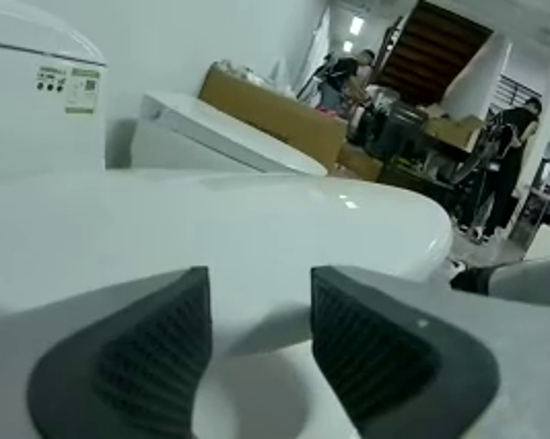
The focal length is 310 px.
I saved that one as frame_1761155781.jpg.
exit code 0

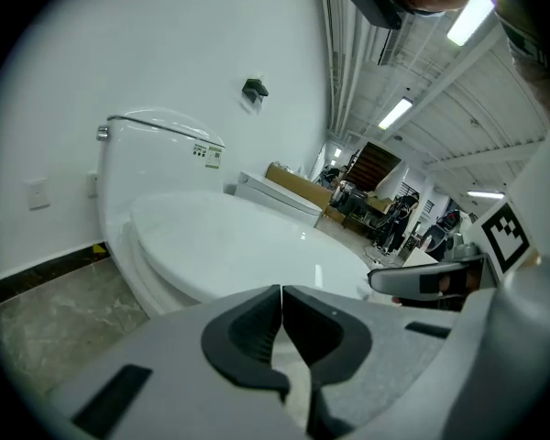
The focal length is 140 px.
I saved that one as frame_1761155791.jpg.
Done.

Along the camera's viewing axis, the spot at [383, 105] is 1.8 m out.
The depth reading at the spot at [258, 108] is 0.9 m.
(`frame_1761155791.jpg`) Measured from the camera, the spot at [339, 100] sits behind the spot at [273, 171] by 0.6 m.
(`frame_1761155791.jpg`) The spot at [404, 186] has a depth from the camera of 3.6 m.
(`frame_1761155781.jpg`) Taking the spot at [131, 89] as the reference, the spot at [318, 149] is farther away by 0.6 m.
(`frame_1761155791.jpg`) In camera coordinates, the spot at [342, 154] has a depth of 4.5 m.
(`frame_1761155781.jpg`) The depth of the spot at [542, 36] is 3.1 m.
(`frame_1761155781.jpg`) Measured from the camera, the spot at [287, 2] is 2.2 m away.
